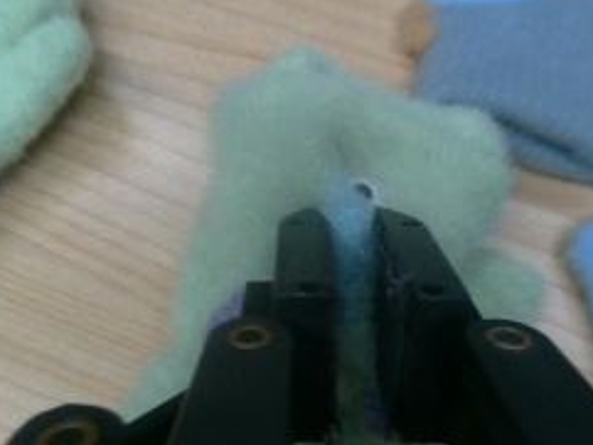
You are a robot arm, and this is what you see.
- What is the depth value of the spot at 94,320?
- About 12.8 cm from the camera.
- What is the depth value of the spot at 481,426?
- About 6.3 cm from the camera.
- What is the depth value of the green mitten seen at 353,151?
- About 9.4 cm from the camera.
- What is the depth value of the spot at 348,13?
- About 16.6 cm from the camera.
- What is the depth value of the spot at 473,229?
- About 9.5 cm from the camera.
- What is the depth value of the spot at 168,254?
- About 13.5 cm from the camera.
